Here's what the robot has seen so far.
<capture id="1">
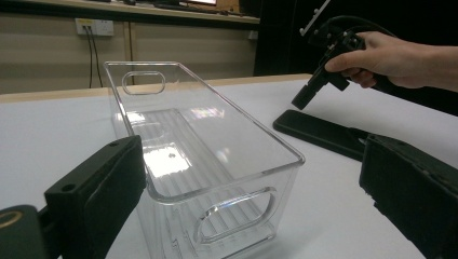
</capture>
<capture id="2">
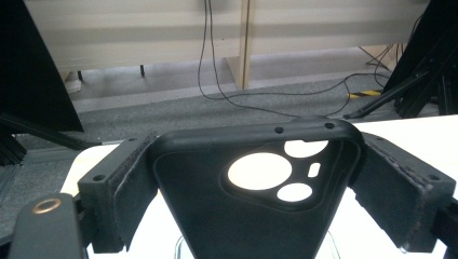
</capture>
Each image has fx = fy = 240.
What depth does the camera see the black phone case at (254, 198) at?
Somewhere near 9.6 centimetres.
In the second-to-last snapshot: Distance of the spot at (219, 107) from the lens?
Somewhere near 24.2 centimetres.
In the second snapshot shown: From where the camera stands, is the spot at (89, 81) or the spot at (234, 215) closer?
the spot at (234, 215)
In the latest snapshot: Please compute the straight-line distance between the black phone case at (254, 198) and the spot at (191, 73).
Approximately 171.7 centimetres.
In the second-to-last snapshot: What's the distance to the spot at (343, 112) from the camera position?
About 45.5 centimetres.
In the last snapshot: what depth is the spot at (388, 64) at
It's roughly 176.3 centimetres from the lens.
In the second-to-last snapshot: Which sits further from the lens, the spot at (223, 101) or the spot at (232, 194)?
The spot at (223, 101) is more distant.
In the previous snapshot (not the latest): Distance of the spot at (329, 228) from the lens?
About 20.1 centimetres from the camera.
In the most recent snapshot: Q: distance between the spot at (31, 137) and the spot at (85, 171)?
That's roughly 144.7 centimetres.
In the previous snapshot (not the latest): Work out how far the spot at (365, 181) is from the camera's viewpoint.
I'd estimate 9.3 centimetres.
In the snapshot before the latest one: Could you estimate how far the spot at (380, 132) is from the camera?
About 39.3 centimetres from the camera.
